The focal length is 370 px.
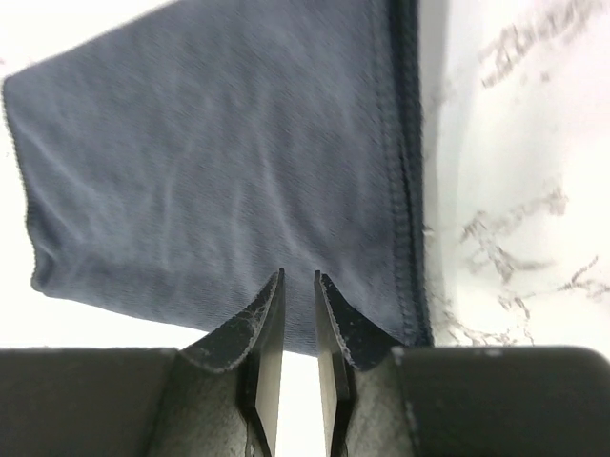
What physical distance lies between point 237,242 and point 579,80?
0.508 feet

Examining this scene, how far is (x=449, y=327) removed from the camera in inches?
6.27

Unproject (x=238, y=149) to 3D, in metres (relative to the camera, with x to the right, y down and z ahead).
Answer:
(-0.031, -0.039, 0.181)

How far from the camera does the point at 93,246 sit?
10.81 inches

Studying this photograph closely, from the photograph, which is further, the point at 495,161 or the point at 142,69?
the point at 142,69

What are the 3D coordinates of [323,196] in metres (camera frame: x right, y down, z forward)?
(0.009, -0.014, 0.161)

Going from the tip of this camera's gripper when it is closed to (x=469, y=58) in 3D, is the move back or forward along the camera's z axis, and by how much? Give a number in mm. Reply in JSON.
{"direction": "back", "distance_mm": 21}

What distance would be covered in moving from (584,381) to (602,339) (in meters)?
0.130

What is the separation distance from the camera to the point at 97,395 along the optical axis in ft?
0.105

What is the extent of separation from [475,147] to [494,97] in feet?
0.057

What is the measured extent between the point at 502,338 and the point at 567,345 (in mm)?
21

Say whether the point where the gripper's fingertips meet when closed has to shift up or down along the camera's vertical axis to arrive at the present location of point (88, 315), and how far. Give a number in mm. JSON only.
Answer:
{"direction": "down", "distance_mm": 59}

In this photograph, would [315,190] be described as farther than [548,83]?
Yes

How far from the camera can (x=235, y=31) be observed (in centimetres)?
16.3

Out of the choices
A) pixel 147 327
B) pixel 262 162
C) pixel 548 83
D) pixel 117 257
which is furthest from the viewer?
pixel 147 327

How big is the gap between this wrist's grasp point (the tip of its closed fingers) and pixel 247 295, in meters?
0.061

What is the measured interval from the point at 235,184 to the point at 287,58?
6.5 cm

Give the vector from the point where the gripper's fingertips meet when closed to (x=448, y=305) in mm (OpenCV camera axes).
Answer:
(63, 11, 8)

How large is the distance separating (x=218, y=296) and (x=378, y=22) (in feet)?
0.517

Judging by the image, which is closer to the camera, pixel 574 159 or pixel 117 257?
pixel 574 159

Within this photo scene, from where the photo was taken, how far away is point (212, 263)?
0.695 feet

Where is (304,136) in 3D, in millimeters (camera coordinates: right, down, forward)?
(1, -40, 160)

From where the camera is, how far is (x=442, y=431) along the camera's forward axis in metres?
0.030

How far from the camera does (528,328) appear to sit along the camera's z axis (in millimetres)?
142

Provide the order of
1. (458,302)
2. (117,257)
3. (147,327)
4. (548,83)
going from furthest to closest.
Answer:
(147,327) → (117,257) → (458,302) → (548,83)

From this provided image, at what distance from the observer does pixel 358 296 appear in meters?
0.166

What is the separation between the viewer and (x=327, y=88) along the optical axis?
0.488 ft
